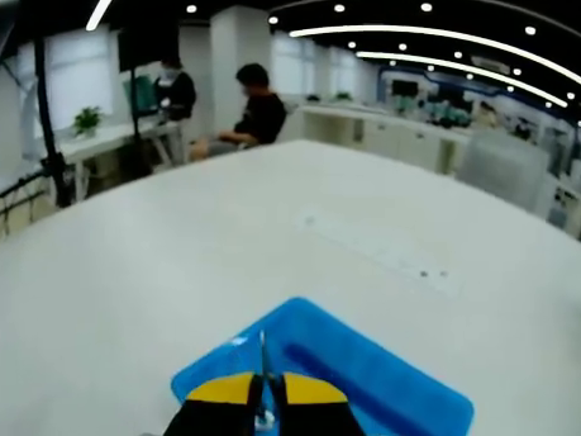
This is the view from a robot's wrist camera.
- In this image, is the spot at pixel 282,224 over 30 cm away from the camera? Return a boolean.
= true
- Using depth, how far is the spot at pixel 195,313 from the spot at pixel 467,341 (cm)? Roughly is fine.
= 30
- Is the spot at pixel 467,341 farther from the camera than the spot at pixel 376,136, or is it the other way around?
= spot at pixel 376,136
